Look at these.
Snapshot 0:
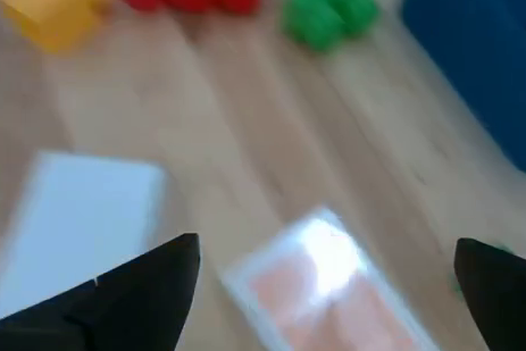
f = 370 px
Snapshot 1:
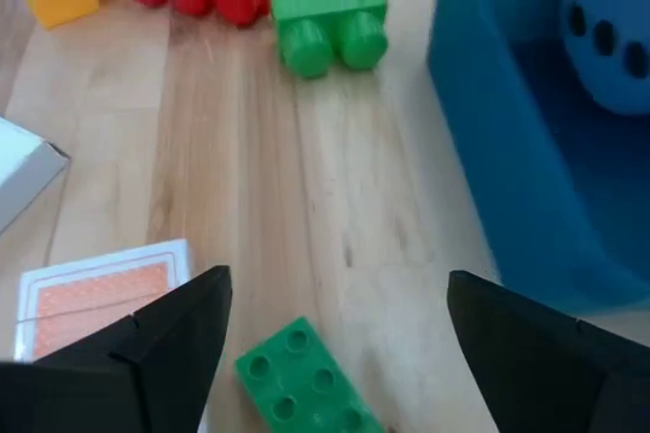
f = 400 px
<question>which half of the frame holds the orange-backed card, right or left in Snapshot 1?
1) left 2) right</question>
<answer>1) left</answer>
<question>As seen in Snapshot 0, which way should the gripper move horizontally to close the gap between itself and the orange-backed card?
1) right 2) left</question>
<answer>1) right</answer>
